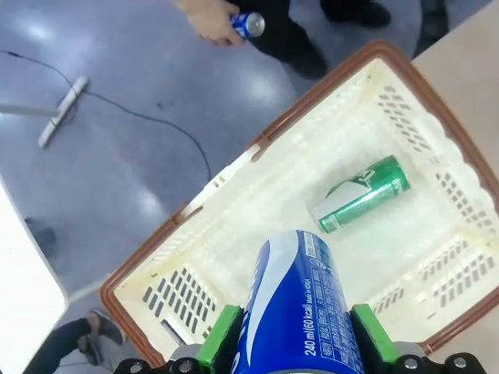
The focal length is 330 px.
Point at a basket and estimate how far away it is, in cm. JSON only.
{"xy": [474, 178], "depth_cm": 24.4}
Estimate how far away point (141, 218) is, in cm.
151.6
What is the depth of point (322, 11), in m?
1.19
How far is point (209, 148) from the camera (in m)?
1.39
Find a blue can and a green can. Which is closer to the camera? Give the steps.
Blue can: pixel (296, 342), depth ≈ 10.1 cm
Green can: pixel (364, 193), depth ≈ 40.4 cm
Depths: 10.1 < 40.4
Closer to the camera: blue can
